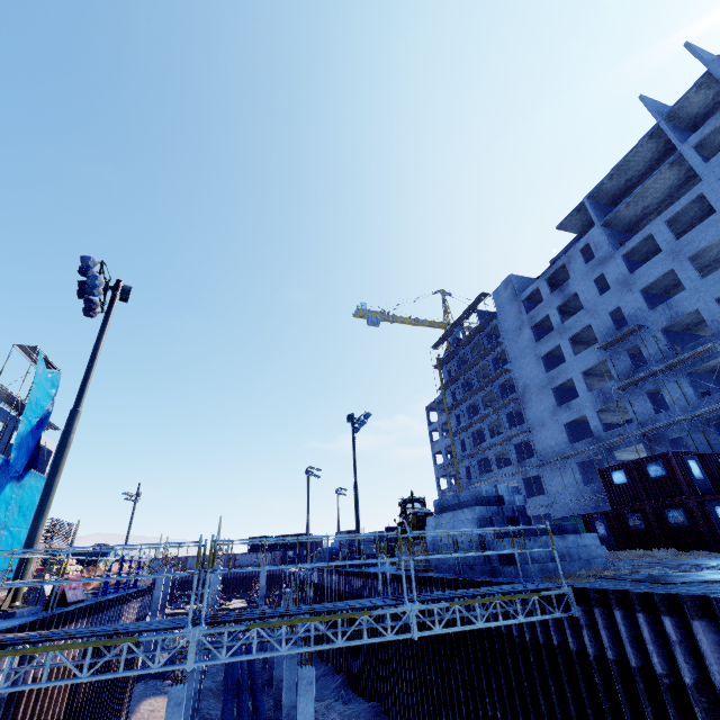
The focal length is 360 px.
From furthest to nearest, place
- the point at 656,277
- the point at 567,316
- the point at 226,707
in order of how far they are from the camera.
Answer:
the point at 567,316
the point at 656,277
the point at 226,707

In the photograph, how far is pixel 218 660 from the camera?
5980 mm

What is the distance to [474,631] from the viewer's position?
38.3 feet

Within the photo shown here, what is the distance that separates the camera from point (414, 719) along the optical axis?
14.6 m

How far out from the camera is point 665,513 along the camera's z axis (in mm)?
20656

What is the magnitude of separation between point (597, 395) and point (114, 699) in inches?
1549

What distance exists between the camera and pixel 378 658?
60.8 ft

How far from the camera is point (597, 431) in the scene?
1326 inches

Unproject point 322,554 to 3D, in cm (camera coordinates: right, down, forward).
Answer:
(-375, 1931, 3581)

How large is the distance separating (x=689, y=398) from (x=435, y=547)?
81.3 ft

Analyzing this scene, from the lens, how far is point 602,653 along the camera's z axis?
766 centimetres

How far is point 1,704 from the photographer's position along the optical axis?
23.9 feet

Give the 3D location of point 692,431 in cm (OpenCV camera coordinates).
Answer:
(2451, 527, 2655)

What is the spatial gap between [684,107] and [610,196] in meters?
8.49

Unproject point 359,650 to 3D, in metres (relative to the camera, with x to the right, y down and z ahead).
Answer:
(-0.03, 17.23, 21.33)

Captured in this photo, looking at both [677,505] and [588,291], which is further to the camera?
[588,291]

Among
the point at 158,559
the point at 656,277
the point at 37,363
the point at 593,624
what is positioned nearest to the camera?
the point at 593,624

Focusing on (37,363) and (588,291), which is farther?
(588,291)

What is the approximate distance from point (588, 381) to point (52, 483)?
4486 cm

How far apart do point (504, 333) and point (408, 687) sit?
133ft

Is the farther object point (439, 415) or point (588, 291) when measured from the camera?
point (439, 415)

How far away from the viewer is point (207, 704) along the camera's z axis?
83.5 feet

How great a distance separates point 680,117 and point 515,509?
3798cm
